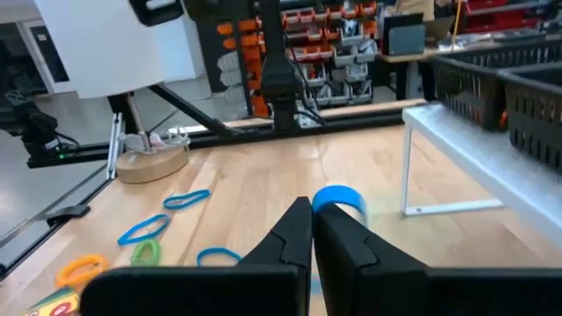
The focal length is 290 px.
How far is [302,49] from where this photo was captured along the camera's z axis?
219.4cm

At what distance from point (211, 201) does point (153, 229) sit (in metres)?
0.093

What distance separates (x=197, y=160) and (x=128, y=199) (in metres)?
0.164

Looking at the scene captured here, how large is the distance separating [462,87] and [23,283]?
0.529 metres

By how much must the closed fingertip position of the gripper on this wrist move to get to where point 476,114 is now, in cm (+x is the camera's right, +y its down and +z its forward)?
(15.2, -5.6, 12.6)

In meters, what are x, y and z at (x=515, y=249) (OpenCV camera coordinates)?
(0.243, 0.094, 0.292)

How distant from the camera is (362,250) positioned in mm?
64

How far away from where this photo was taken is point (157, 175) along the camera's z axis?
1.807 ft

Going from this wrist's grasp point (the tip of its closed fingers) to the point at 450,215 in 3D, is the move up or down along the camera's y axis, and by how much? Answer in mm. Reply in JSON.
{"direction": "down", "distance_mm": 52}

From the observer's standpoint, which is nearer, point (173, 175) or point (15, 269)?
point (15, 269)

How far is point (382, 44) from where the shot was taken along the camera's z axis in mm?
2095

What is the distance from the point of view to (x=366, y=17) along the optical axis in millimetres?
2036

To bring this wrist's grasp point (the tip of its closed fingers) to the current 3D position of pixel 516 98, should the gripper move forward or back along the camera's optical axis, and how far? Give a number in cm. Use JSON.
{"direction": "forward", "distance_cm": 7.2}

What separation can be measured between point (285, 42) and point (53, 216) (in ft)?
1.789

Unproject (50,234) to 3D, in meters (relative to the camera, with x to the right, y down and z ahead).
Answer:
(-0.356, 0.116, 0.430)

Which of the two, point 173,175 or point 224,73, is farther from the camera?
point 224,73

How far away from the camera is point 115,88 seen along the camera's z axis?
0.474 meters

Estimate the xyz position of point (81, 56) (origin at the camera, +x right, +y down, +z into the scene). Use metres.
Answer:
(-0.327, -0.167, 0.456)

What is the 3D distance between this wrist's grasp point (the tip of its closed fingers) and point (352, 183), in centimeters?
35.4

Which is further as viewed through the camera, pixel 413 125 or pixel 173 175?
pixel 173 175

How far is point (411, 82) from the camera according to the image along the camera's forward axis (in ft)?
7.941

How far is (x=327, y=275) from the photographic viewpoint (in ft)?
0.265

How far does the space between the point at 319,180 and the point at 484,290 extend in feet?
1.444

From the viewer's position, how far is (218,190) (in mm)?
486

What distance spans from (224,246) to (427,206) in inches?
10.52

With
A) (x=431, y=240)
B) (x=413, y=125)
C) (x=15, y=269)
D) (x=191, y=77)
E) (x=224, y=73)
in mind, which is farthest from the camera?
(x=191, y=77)

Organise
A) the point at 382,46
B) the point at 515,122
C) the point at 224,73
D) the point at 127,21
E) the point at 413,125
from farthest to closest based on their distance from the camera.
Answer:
the point at 224,73 > the point at 382,46 > the point at 127,21 > the point at 413,125 > the point at 515,122
